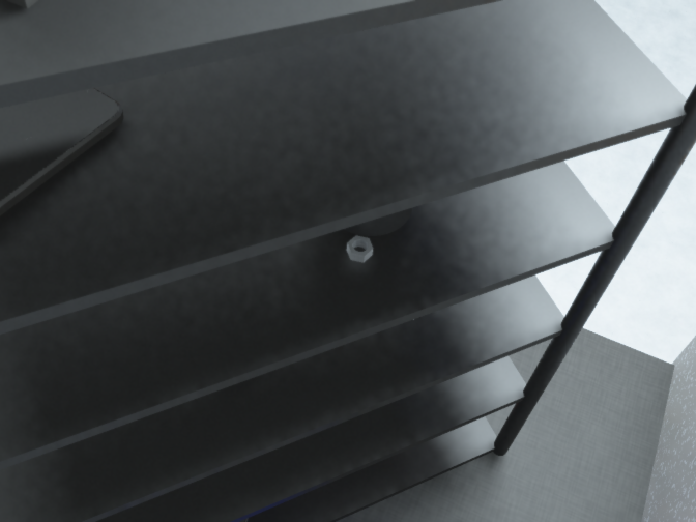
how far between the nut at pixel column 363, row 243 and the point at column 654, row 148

70.9 inches

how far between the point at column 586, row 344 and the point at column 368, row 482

13.6 inches

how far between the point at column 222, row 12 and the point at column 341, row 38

8.3 inches

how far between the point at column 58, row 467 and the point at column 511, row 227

14.9 inches

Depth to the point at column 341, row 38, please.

20.2 inches

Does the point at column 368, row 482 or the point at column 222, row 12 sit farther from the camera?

The point at column 368, row 482

